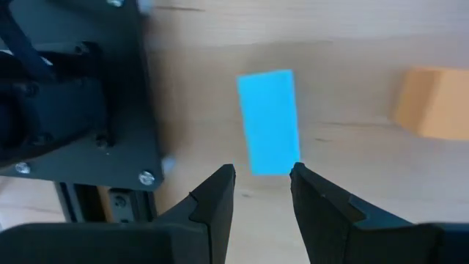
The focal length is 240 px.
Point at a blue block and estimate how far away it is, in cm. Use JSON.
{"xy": [270, 121], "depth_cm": 13.5}
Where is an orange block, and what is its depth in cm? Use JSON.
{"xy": [432, 103], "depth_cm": 11.0}
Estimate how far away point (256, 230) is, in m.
0.188
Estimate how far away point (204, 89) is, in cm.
16.0
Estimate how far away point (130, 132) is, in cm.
15.0
